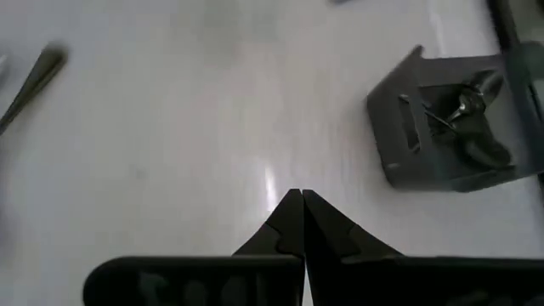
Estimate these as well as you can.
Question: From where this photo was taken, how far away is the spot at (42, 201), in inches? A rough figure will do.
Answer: Depth: 9 inches.

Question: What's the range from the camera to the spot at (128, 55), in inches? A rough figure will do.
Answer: 10 inches or so.

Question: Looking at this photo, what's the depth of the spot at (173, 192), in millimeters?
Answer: Close to 245 millimeters.

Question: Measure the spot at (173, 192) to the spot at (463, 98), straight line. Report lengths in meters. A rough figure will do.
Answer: Around 0.35 meters.

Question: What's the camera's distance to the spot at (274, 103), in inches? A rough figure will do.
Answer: The camera is 11 inches from the spot at (274, 103).

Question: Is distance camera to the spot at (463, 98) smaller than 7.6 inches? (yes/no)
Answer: No.

